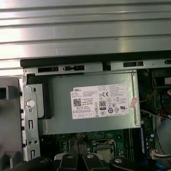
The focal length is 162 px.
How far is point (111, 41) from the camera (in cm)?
38.0
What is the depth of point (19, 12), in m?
0.376
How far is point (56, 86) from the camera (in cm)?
21.7
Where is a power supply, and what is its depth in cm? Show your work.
Pixel: (94, 102)
Edges: (52, 101), (138, 94)
Size in pixels = √((138 - 52)² + (101 - 94)²) = 86 px
True size ≈ 11.7 cm
Depth = focal length × true size / size in pixels = 162 × 11.7 / 86 = 22.0 cm
